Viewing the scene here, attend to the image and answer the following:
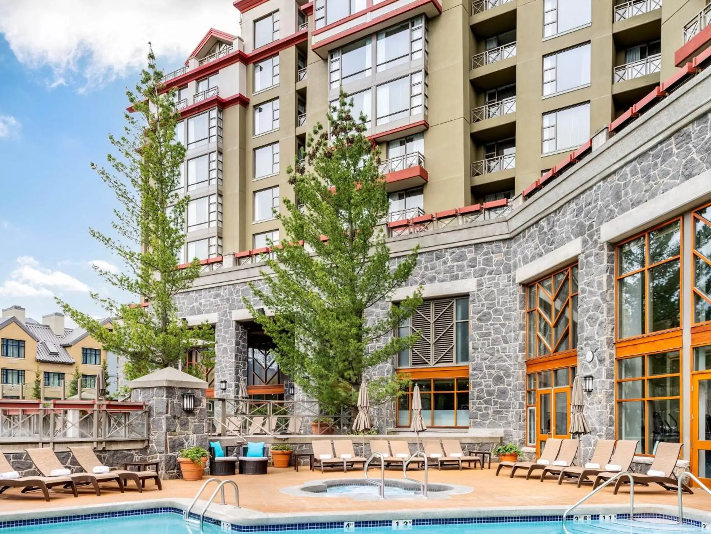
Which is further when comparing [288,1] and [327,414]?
[288,1]

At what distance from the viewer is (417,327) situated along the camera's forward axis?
21574 millimetres

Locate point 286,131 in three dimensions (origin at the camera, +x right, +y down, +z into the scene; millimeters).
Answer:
(-3007, -5914, 31911)

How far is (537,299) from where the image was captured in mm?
18632

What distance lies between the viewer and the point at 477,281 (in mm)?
20070

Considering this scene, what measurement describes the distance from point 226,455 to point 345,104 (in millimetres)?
10750

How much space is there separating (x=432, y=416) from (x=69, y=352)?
149ft

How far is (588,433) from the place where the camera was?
49.4 feet

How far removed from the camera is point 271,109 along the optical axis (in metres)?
33.3

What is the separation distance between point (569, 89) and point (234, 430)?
1520cm

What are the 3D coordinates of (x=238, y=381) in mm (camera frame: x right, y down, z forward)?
(-4172, 4071, 26072)

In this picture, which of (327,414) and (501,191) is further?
(501,191)

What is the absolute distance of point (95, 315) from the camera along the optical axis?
2317 centimetres

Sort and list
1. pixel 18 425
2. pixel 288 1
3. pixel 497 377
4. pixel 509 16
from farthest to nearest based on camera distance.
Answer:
pixel 288 1 → pixel 509 16 → pixel 497 377 → pixel 18 425

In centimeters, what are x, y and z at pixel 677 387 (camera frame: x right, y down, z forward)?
(572, 213, 1293)

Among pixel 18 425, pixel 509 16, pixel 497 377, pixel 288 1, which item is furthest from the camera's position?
pixel 288 1

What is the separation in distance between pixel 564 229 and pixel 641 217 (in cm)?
316

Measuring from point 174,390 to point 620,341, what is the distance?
29.4 feet

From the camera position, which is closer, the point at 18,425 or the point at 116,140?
the point at 18,425

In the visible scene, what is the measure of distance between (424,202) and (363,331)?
825cm

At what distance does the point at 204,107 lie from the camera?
3449 cm

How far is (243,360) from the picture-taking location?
2644 centimetres

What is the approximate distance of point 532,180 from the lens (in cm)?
2426
